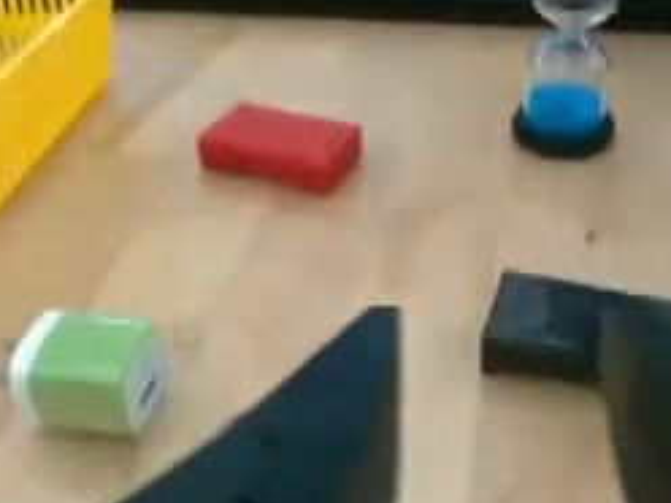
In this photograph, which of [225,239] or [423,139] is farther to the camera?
[423,139]

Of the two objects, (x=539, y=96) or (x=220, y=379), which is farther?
(x=539, y=96)

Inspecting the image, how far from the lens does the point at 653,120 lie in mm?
388

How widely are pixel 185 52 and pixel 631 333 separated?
16.30 inches

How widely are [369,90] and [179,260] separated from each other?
14.6 centimetres

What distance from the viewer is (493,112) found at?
405 mm

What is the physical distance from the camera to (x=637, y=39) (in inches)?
17.87

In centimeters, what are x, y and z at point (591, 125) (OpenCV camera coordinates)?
(11.1, -5.4, 36.7)

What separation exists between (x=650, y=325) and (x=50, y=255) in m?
0.28

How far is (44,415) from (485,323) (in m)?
0.13

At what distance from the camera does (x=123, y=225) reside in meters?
0.35

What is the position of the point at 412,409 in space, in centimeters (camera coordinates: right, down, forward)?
(2.4, 4.8, 26.9)

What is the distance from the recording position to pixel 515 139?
383 millimetres

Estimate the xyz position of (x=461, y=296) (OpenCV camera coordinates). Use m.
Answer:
(0.045, 0.015, 0.307)

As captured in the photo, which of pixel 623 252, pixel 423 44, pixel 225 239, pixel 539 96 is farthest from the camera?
pixel 423 44

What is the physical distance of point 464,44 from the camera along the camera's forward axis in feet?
1.52

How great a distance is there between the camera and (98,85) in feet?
1.44

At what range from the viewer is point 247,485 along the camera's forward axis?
6.6 cm

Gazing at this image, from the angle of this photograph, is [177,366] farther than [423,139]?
No

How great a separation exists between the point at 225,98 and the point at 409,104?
9.0 centimetres

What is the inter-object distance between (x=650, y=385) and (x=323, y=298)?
0.745ft

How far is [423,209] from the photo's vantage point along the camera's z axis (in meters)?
0.35

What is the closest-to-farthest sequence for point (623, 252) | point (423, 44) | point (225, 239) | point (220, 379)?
point (220, 379) → point (623, 252) → point (225, 239) → point (423, 44)
